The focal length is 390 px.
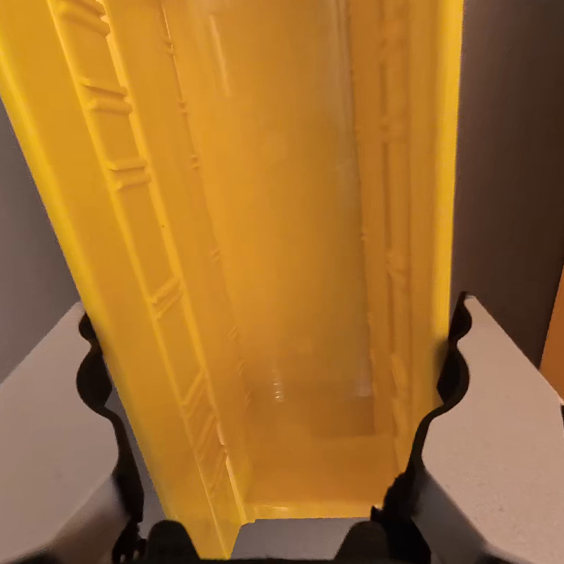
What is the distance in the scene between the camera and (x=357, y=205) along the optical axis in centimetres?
19.8

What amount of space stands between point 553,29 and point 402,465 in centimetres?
19.2

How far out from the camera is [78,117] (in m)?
0.117

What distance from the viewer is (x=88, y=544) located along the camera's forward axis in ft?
0.197

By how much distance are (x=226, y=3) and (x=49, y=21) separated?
8.8 centimetres

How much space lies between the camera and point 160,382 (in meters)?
0.143

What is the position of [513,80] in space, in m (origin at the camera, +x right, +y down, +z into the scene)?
(0.098, -0.084, 0.176)

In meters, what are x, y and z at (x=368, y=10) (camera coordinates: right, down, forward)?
(0.030, -0.093, 0.146)

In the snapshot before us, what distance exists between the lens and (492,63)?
17.5 cm

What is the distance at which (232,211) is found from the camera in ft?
0.669

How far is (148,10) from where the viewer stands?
164 millimetres

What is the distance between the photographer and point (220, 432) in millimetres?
189

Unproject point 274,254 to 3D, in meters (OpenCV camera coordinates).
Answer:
(-0.004, -0.013, 0.210)

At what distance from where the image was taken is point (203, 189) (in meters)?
0.199

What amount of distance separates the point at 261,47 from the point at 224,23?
18 mm
